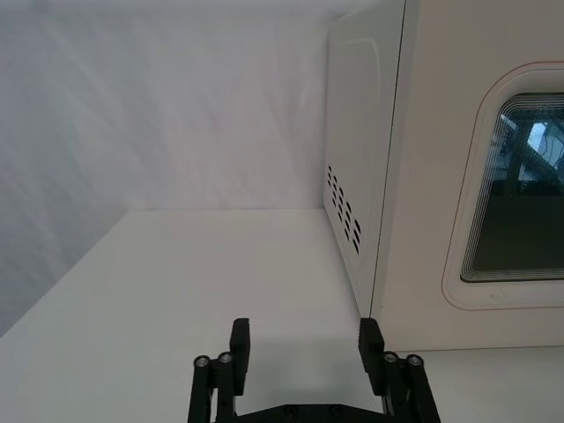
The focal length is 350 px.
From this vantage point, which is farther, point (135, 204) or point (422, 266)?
point (135, 204)

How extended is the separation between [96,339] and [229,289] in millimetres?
118

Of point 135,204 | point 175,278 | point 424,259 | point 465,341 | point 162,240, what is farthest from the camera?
point 135,204

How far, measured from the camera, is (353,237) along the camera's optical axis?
0.30m

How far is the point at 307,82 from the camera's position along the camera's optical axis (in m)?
0.44

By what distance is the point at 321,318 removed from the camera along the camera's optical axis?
0.977ft

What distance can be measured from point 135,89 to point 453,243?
0.42m

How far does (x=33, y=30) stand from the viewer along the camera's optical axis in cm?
41.8

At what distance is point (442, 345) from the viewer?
25.1cm

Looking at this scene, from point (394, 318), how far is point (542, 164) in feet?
0.43

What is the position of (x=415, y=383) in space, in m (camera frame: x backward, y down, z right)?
(-0.146, 0.072, 0.055)

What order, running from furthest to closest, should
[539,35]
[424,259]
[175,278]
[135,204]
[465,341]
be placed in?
[135,204]
[175,278]
[465,341]
[424,259]
[539,35]

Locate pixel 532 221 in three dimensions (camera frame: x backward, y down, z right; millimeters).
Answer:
(-217, 6, 155)

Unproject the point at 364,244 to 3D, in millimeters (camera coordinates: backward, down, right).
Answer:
(-263, 25, 59)

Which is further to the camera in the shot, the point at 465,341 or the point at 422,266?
the point at 465,341

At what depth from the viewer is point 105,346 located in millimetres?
272

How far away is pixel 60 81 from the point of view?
0.44 metres

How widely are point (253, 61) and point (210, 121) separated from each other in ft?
0.31

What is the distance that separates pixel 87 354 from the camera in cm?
26.5

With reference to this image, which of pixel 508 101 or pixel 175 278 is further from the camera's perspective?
pixel 175 278

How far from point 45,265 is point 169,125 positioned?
1.073 ft

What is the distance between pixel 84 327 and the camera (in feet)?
0.96

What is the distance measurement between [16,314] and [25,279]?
0.263 ft
